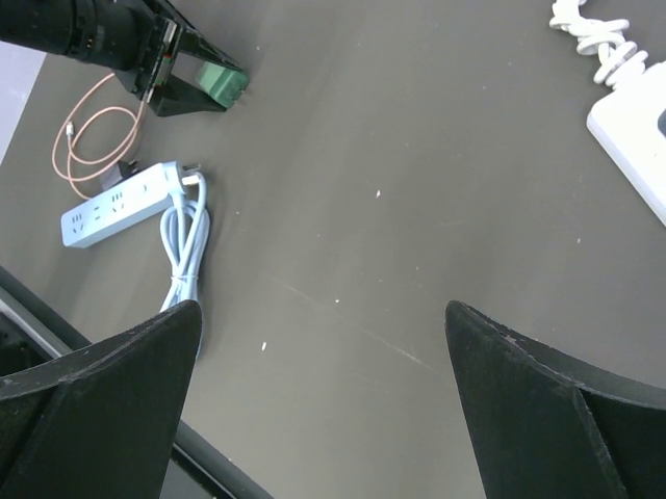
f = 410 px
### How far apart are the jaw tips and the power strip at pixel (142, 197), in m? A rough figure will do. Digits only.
0.38

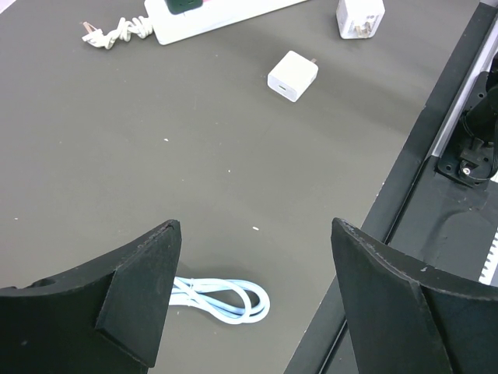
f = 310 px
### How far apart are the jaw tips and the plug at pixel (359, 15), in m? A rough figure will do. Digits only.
0.45

